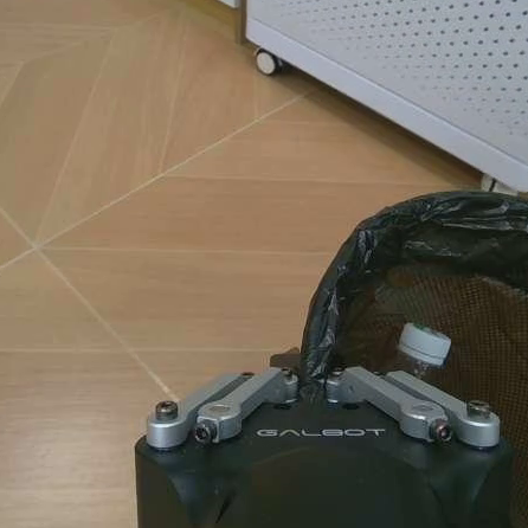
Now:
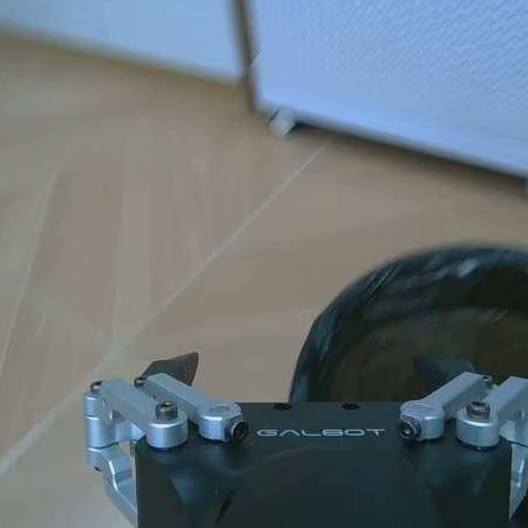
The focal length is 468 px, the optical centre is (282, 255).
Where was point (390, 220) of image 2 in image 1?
[339, 184]
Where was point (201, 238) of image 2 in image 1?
[152, 158]
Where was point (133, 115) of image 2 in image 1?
[121, 16]
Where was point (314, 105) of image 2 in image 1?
[298, 51]
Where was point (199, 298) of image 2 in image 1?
[132, 215]
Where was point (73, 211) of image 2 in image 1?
[33, 100]
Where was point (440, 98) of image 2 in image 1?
[417, 74]
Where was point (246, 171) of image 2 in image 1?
[217, 101]
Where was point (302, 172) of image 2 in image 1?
[271, 116]
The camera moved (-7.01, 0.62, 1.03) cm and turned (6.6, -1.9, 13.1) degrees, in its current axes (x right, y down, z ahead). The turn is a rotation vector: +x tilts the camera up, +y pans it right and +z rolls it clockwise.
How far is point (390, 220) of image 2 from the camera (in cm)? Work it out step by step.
Same point in image 1: (339, 184)
Lens distortion: small
With the camera's turn undone = (339, 184) rotated by (-6.6, 1.9, -13.1) degrees = (343, 225)
Disparity in x = 343 - 390 = -47 px
Pixels from centre = 343 - 282 = 61 px
Depth = (focal length * move right - pixels from centre * move ahead) / disparity = (468 * (-7.01) - 61 * 1.03) / (-47) = (-3280.68 - 62.83) / (-47) = -3343.51 / (-47) = 71.1 cm
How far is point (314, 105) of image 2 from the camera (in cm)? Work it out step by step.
Same point in image 1: (298, 51)
Lens distortion: small
With the camera's turn undone = (298, 51) rotated by (-6.6, 1.9, -13.1) degrees = (274, 112)
Disparity in x = 274 - 314 = -40 px
Pixels from centre = 274 - 282 = -8 px
Depth = (focal length * move right - pixels from centre * move ahead) / disparity = (468 * (-7.01) - (-8) * 1.03) / (-40) = (-3280.68 - (-8.24)) / (-40) = -3272.44 / (-40) = 81.8 cm
